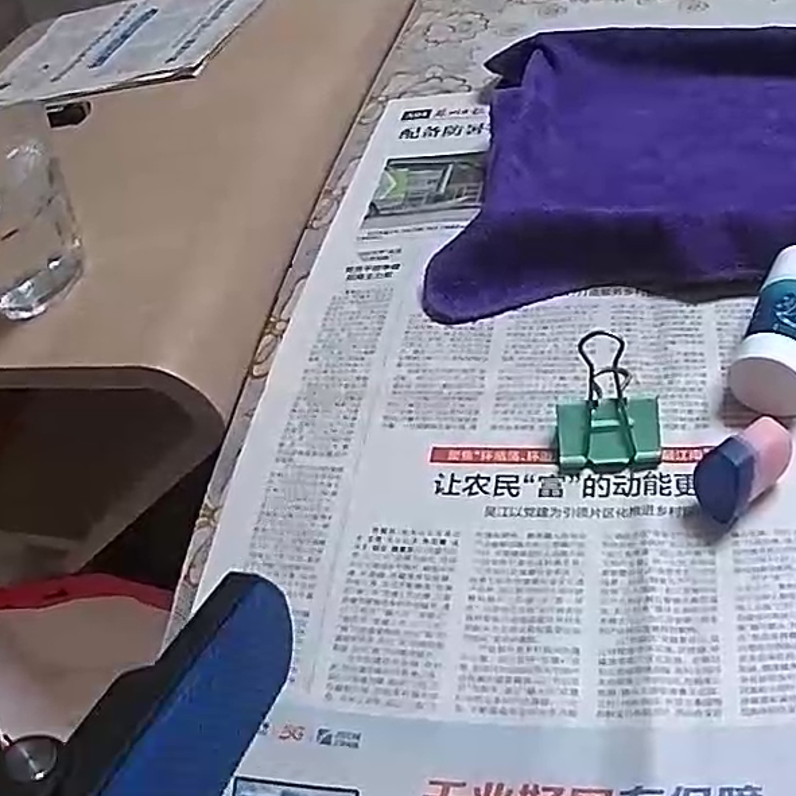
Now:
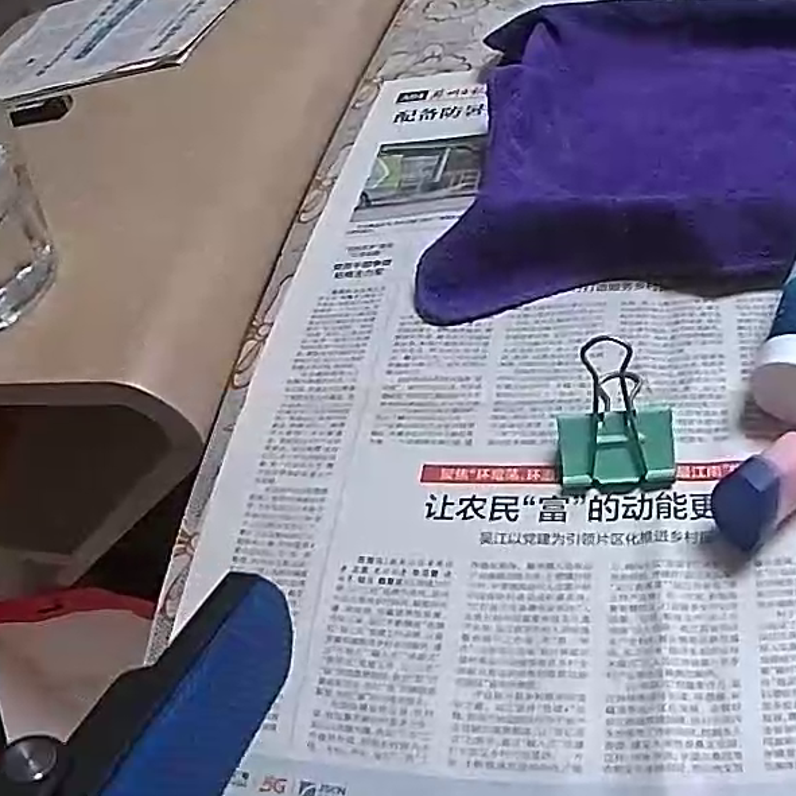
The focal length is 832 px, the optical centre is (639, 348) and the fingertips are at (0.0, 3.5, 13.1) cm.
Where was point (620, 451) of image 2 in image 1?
[612, 434]
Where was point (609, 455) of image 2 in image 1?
[602, 439]
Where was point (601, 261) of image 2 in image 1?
[593, 269]
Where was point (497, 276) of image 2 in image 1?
[499, 280]
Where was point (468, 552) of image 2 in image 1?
[473, 524]
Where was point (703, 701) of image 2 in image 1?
[686, 653]
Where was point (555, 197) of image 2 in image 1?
[551, 209]
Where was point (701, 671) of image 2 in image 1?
[683, 628]
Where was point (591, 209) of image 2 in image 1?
[584, 220]
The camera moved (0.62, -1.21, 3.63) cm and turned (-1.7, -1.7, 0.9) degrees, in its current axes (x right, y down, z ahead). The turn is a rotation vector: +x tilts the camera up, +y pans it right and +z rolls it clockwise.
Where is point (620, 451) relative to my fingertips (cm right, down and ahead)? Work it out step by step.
Match in image 1: (612, 434)
Lens distortion: small
With the camera's turn undone = (612, 434) rotated by (1.7, 1.7, -0.9) degrees = (638, 409)
Parallax in y = 409 - 451 = -42 px
Pixels from centre = 409 - 348 = 61 px
Depth = (focal length * move down - pixels from centre * move ahead) / parallax = (832 * (-1.21) - 61 * 3.63) / (-42) = (-1006.72 - 221.43) / (-42) = -1228.15 / (-42) = 29.2 cm
Right of the camera = (x - centre x) * depth / focal length = (620 - 639) * 29.2 / 832 = -0.7 cm
Down from the camera = (y - centre y) * depth / focal length = (451 - 348) * 29.2 / 832 = 3.6 cm
From the fingertips = (right, down, depth) - fingertips = (-0.7, 3.6, 29.2) - (0.0, 3.5, 13.1) = (-0.7, 0.1, 16.1) cm
Would the fingertips close on that exact spot? no
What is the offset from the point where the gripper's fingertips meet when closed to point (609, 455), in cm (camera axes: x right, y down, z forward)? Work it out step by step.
Match in image 1: (602, 439)
Lens distortion: small
With the camera's turn undone = (602, 439) rotated by (1.7, 1.7, -0.9) degrees = (628, 414)
Parallax in y = 414 - 455 = -41 px
Pixels from centre = 414 - 348 = 66 px
Depth = (focal length * move down - pixels from centre * move ahead) / parallax = (832 * (-1.21) - 66 * 3.63) / (-41) = (-1006.72 - 239.58) / (-41) = -1246.3 / (-41) = 30.4 cm
Right of the camera = (x - centre x) * depth / focal length = (609 - 639) * 30.4 / 832 = -1.1 cm
Down from the camera = (y - centre y) * depth / focal length = (455 - 348) * 30.4 / 832 = 3.9 cm
From the fingertips = (right, down, depth) - fingertips = (-1.1, 3.9, 30.4) - (0.0, 3.5, 13.1) = (-1.1, 0.4, 17.3) cm
Would the fingertips close on that exact spot? no
